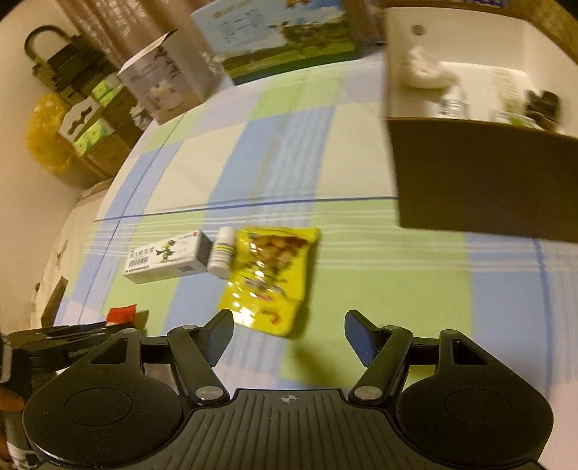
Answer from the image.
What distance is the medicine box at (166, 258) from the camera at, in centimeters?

Close to 28.3 centimeters.

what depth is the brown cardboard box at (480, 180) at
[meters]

Somewhere near 0.142 meters.

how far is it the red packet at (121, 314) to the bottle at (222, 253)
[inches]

Approximately 5.7 inches.

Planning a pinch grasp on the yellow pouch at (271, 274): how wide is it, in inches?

It measures about 3.1 inches.

